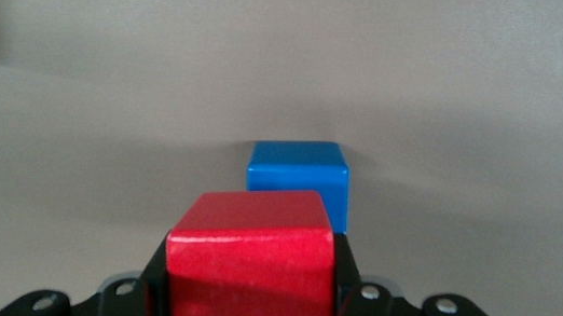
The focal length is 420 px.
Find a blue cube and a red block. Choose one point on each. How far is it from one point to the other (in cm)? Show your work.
Blue cube: pixel (282, 165), depth ≈ 20.3 cm
Red block: pixel (250, 252), depth ≈ 12.3 cm
Offset in the image plane ≈ 1.6 cm
Depth offset = 20.3 − 12.3 = 8.0 cm
Straight-line distance = √(offset in the image plane² + depth offset²) = √(1.6² + 8.0²) = 8.2 cm
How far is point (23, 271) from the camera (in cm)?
25.9
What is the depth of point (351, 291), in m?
0.115
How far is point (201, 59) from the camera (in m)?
0.239
